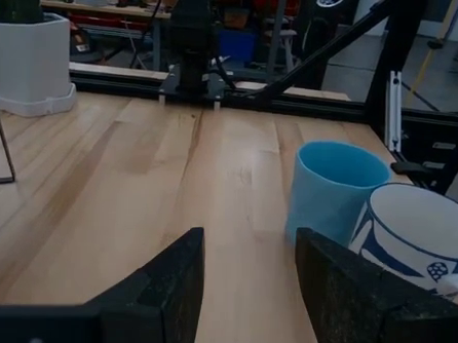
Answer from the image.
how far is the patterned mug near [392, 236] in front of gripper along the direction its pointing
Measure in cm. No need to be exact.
Along the tool axis, the patterned mug near [392, 236] sits beyond the tool tip by 9 centimetres.
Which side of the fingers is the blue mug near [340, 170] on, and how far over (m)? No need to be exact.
The sideways correction needed to align the end effector with the blue mug near [340, 170] is 0.11 metres to the right.
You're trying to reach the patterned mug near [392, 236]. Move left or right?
From the hand's current position, the patterned mug near [392, 236] is to the right.
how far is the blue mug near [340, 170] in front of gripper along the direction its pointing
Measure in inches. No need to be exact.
The along-axis distance from the fingertips to the blue mug near [340, 170] works out to 10 inches.
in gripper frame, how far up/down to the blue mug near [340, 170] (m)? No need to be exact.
The up/down move of the end effector in its own frame that lines it up with the blue mug near [340, 170] is 0.05 metres down.
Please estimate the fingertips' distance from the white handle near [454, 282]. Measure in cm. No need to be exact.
Measured at the fingertips, my distance to the white handle near [454, 282] is 16 centimetres.
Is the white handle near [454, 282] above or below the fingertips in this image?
In the image, the white handle near [454, 282] is below the fingertips.
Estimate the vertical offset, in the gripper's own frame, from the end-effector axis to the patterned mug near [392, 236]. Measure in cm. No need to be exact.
The up/down offset of the patterned mug near [392, 236] from the tool axis, in the gripper's frame, is 5 centimetres down.
